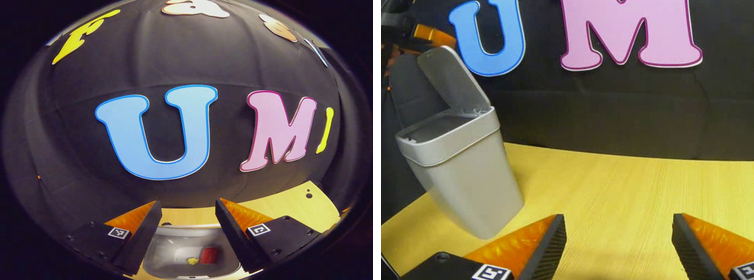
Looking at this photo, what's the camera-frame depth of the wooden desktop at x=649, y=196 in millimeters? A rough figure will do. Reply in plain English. Estimated at 506mm.
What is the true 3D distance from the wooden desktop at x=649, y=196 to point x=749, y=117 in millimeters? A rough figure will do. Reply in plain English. Just about 347mm.
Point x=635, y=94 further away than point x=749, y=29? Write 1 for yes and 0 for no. 1
